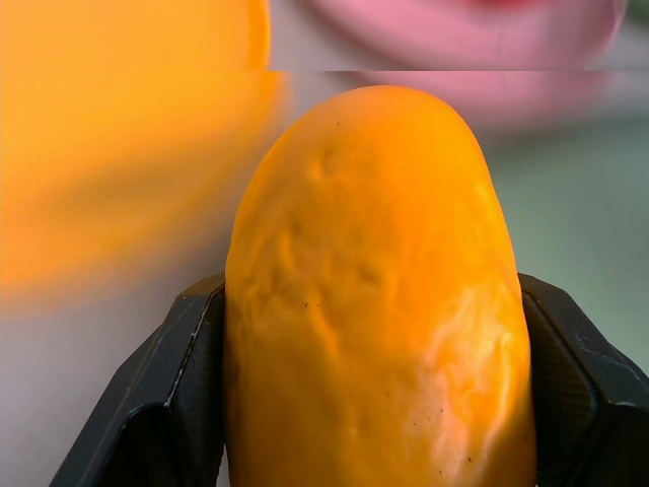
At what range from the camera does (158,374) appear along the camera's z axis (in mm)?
60

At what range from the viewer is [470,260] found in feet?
0.21

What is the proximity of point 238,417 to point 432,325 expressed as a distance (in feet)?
0.12

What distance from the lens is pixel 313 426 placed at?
0.191ft

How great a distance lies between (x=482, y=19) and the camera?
9.17 inches

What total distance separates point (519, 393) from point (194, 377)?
5.1 cm

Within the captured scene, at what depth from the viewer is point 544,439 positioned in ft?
0.21

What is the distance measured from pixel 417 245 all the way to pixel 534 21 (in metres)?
0.25

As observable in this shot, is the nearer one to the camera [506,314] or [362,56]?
[506,314]

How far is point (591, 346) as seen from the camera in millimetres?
62

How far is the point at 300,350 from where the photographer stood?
0.06 meters

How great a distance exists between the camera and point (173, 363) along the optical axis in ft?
0.20

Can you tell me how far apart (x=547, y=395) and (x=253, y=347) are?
0.161 feet

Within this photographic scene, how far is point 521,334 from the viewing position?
0.215 feet

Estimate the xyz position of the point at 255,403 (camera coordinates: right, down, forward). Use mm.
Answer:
(-11, 25, 64)

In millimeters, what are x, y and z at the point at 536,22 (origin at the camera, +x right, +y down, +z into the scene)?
(130, -137, 242)

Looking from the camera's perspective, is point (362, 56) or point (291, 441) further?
point (362, 56)

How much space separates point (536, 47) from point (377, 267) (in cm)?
23.7

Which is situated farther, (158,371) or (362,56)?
(362,56)

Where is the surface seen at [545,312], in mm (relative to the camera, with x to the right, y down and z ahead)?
(38, 12, 69)
